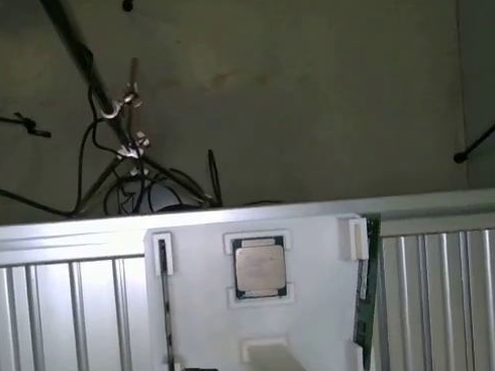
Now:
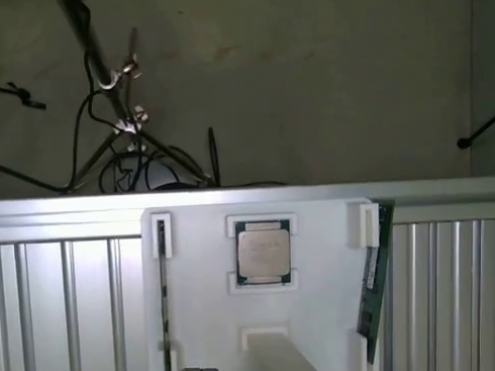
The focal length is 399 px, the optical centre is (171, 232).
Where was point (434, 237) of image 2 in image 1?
[423, 248]
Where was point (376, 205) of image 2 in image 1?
[364, 220]
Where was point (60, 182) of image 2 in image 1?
[66, 206]
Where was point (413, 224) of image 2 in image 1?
[402, 237]
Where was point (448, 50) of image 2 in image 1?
[437, 68]
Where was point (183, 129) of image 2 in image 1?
[184, 153]
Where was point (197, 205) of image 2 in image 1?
[196, 225]
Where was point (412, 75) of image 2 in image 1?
[405, 93]
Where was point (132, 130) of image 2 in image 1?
[135, 156]
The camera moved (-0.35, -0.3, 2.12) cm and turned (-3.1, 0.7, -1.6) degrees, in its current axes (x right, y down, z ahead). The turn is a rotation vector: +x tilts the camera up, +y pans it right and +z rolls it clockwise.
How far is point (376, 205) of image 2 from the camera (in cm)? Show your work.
Same point in image 1: (364, 220)
Lens distortion: small
With the camera's turn undone = (364, 220) rotated by (3.1, -0.7, 1.6) degrees = (359, 204)
Disparity in x = 359 - 376 = -17 px
Pixels from centre = 359 - 171 = 188 px
Depth = (focal length * move right - pixels from centre * move ahead) / disparity = (399 * (-0.35) - 188 * 2.12) / (-17) = (-139.65 - 398.56) / (-17) = -538.21 / (-17) = 31.7 cm
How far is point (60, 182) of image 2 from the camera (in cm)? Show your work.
Same point in image 1: (66, 206)
Lens distortion: small
With the camera's turn undone = (66, 206) rotated by (3.1, -0.7, 1.6) degrees = (61, 181)
Disparity in x = 61 - 60 = 1 px, too small to triangulate
Depth by eye ~ 119.2 cm
